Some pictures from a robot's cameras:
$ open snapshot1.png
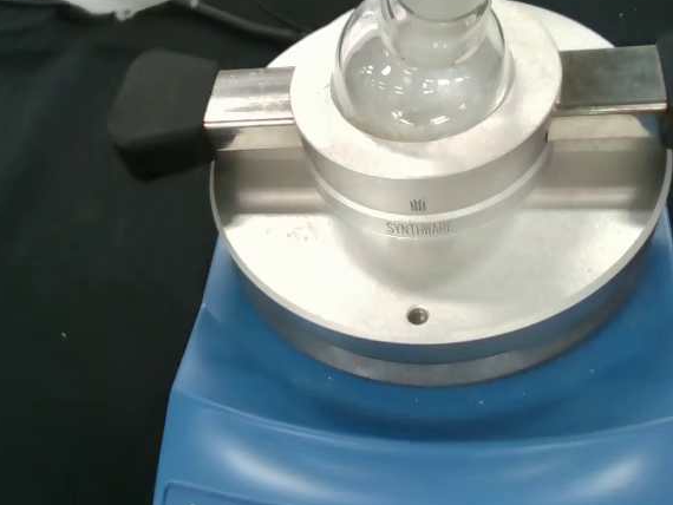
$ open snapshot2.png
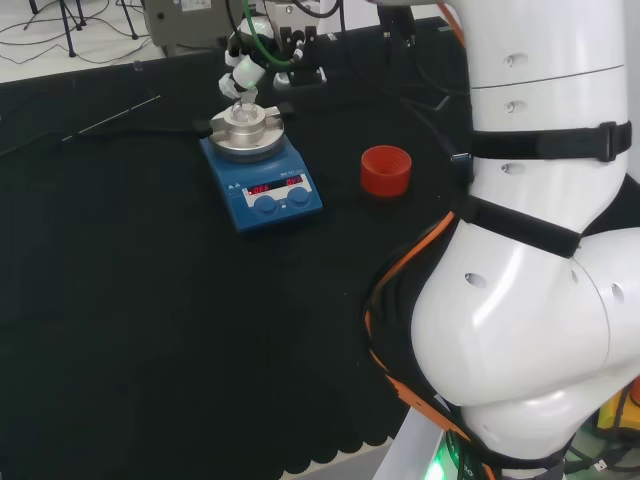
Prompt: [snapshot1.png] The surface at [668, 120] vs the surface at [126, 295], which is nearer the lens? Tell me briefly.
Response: The surface at [668, 120], by the look of it.

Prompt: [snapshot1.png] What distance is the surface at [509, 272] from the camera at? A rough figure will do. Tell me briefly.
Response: Approximately 0.21 m.

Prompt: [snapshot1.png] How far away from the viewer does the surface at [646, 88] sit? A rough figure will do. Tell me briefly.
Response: About 0.20 m.

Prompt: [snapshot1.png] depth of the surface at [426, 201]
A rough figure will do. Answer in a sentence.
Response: The camera is 0.20 m from the surface at [426, 201].

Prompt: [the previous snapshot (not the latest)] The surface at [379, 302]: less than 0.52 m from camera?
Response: yes

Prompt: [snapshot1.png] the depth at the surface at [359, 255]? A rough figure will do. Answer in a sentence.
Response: Its depth is about 0.22 m.

